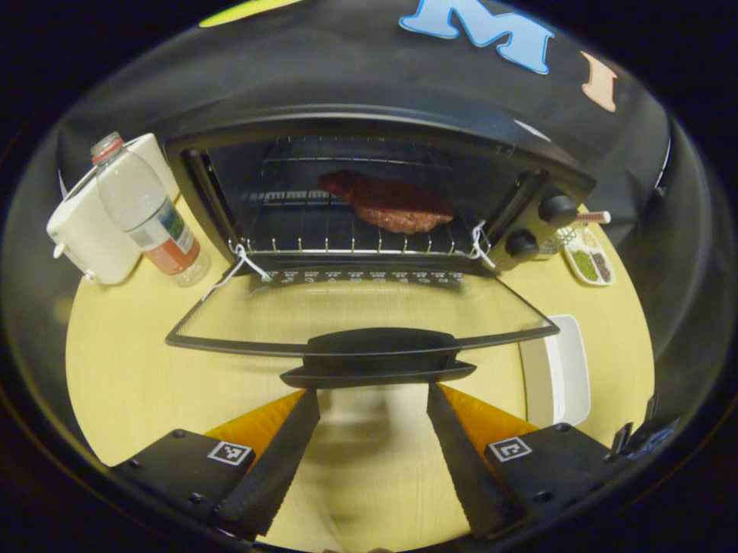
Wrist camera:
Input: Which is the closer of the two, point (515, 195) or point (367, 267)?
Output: Point (515, 195).
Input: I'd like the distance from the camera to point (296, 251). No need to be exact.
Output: 25 cm.
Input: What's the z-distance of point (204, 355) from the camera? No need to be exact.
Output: 20 cm.
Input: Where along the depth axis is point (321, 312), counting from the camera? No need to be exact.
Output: 25 cm.
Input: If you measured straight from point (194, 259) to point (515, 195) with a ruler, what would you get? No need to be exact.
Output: 35 cm.
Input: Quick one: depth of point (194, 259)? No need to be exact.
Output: 23 cm.
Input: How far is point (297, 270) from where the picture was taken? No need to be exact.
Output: 26 cm.
